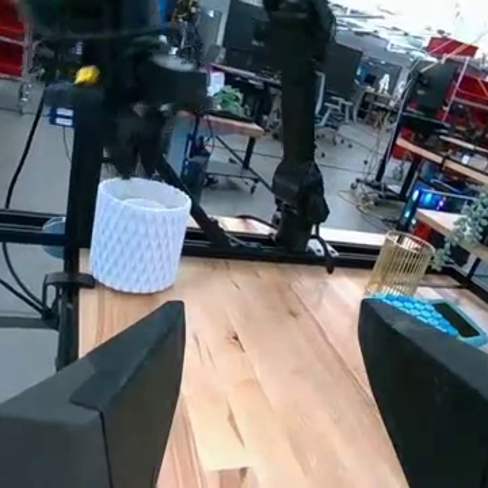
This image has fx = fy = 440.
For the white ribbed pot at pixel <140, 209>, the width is 4 inches.
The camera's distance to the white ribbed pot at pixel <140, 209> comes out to 20 inches.
